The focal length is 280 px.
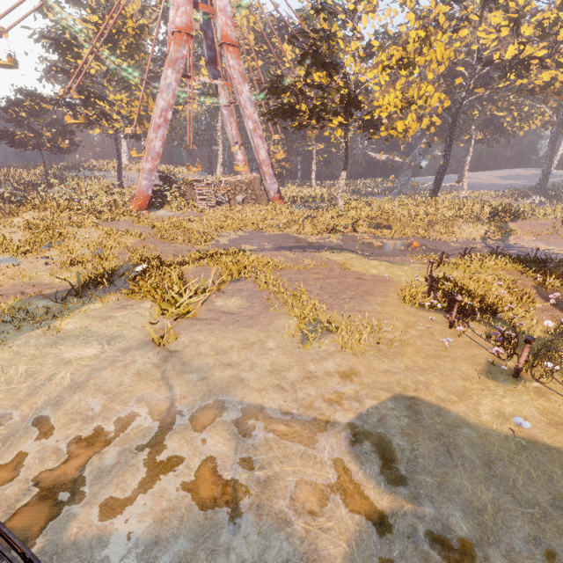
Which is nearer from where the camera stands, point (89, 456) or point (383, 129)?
point (89, 456)

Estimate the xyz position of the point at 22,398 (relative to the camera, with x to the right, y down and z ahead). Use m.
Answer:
(-4.54, 2.04, 4.93)

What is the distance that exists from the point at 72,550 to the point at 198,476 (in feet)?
4.60

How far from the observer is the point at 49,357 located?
5852mm

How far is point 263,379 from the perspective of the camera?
5.57m

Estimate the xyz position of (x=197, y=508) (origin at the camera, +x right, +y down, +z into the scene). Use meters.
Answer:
(-1.04, 2.80, 3.48)

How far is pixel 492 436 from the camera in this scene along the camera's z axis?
4578mm

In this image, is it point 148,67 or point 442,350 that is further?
point 148,67

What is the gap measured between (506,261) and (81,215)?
2798 centimetres

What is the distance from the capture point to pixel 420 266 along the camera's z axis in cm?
1281

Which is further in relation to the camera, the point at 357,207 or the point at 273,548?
the point at 357,207

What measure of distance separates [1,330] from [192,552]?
7.03 m

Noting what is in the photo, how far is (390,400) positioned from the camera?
526cm

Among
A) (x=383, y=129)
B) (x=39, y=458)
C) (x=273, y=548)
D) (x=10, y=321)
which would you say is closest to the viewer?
(x=273, y=548)

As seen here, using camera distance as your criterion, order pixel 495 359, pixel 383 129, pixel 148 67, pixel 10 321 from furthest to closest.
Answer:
pixel 148 67 → pixel 383 129 → pixel 10 321 → pixel 495 359

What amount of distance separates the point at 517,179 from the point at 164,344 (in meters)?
104

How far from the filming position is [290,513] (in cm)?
345

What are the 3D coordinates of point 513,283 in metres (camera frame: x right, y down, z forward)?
(8.79, 0.08, 10.67)

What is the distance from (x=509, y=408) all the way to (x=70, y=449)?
735cm

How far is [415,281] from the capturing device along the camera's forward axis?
1110cm

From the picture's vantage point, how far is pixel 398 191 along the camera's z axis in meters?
67.1

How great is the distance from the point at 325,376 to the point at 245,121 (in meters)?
30.8

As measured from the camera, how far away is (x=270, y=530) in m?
3.28
